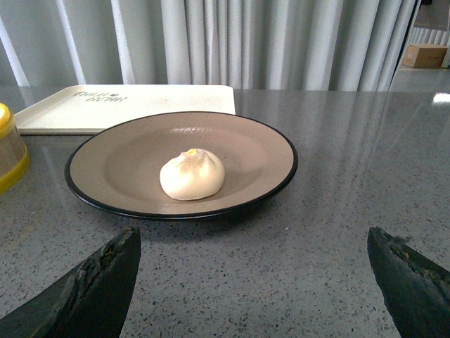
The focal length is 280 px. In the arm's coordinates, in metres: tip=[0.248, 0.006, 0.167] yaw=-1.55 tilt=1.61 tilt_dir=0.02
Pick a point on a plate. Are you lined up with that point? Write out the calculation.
Plate: pixel (113, 169)
Spot straight below the gripper: below the image
Gap right in the image ≈ -0.125 m
Gap up in the image ≈ 0.179 m
Image right, in the arm's axes = (cos(yaw), sin(yaw)) = (cos(-1.55), sin(-1.55)) = (0.021, -1.000)
Image up, in the arm's axes = (-sin(yaw), cos(yaw)) = (1.000, 0.021)
Move = gap right × image right + gap up × image up = -0.125 × (0.021, -1.000) + 0.179 × (1.000, 0.021) = (0.176, 0.129) m
New position = tip + move = (0.248, 0.006) + (0.176, 0.129) = (0.424, 0.135) m
Length of the move = √(0.176² + 0.129²) = 0.218 m
Lined up (within 0.02 m)? 0.218 ≥ 0.02, so no
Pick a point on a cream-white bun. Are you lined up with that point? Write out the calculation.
Cream-white bun: pixel (193, 175)
Spot straight below the gripper: below the image
Gap right in the image ≈ -0.037 m
Gap up in the image ≈ 0.134 m
Image right, in the arm's axes = (cos(yaw), sin(yaw)) = (cos(-1.55), sin(-1.55)) = (0.021, -1.000)
Image up, in the arm's axes = (-sin(yaw), cos(yaw)) = (1.000, 0.021)
Move = gap right × image right + gap up × image up = -0.037 × (0.021, -1.000) + 0.134 × (1.000, 0.021) = (0.133, 0.040) m
New position = tip + move = (0.248, 0.006) + (0.133, 0.040) = (0.381, 0.046) m
Length of the move = √(0.133² + 0.040²) = 0.139 m
Lined up (within 0.02 m)? 0.139 ≥ 0.02, so no
